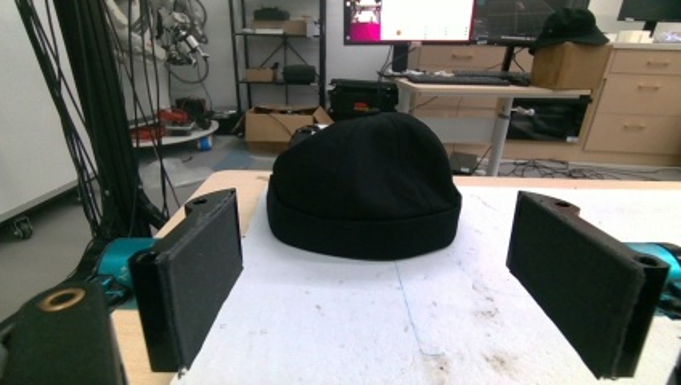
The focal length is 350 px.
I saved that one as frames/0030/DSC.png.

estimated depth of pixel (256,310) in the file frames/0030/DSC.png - 23.1 centimeters
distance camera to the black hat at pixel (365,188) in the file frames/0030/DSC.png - 27.4 centimeters
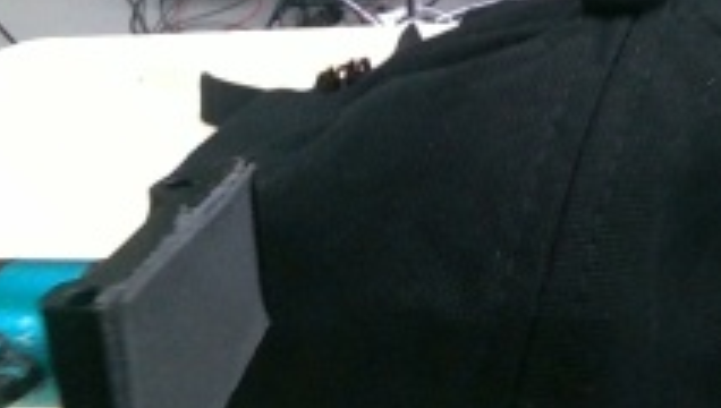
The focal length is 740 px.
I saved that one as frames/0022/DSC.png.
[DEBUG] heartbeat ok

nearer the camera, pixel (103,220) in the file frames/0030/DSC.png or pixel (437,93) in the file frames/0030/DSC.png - pixel (103,220) in the file frames/0030/DSC.png
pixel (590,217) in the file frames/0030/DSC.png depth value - 35.5 centimeters
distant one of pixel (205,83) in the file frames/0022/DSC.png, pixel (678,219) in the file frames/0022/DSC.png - pixel (205,83) in the file frames/0022/DSC.png
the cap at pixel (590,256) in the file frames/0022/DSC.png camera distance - 9.5 centimeters
